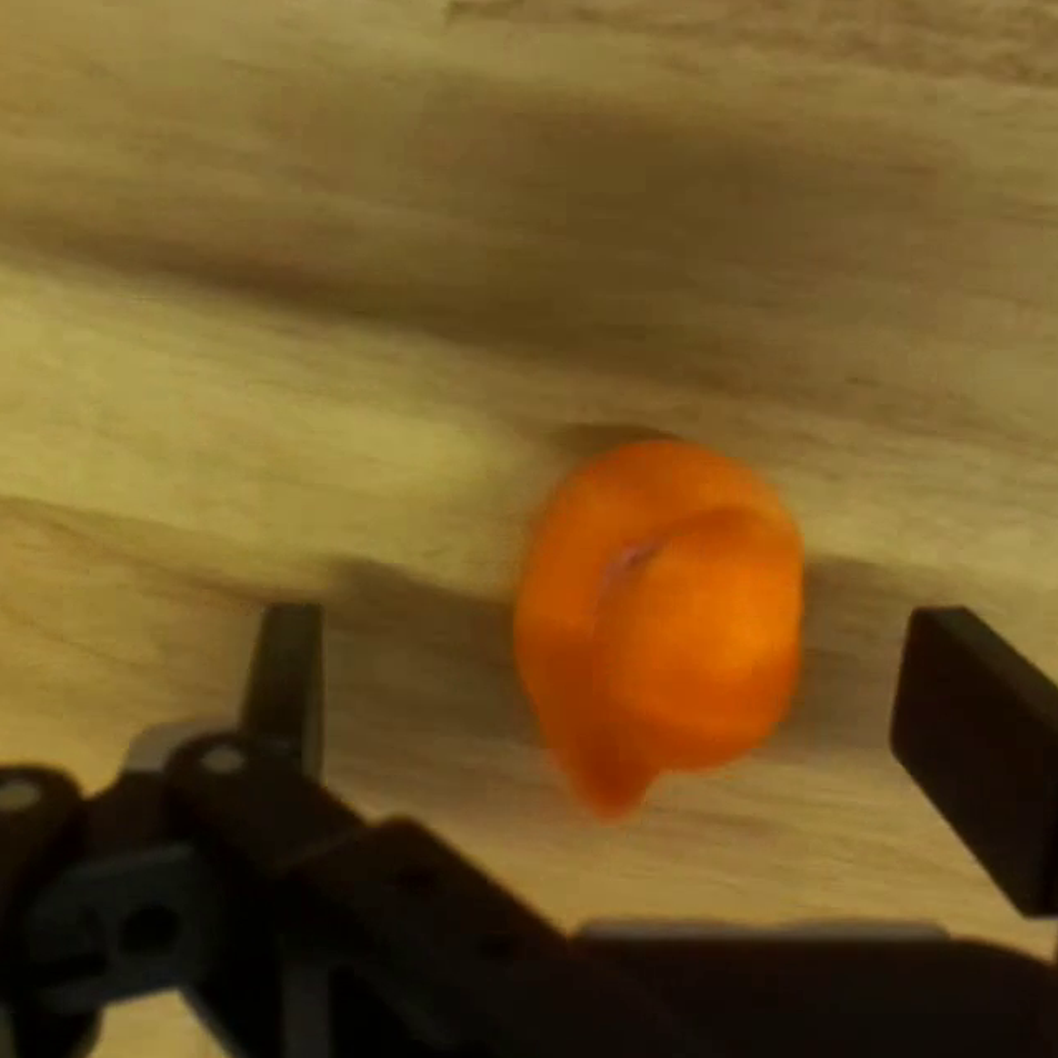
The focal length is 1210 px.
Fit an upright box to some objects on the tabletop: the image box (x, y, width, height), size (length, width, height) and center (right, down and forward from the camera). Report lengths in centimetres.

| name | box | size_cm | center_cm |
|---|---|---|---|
| orange pepper | [513, 440, 290, 380] | [4.2, 3.7, 3.4] | [1.6, 0.9, 16.7] |

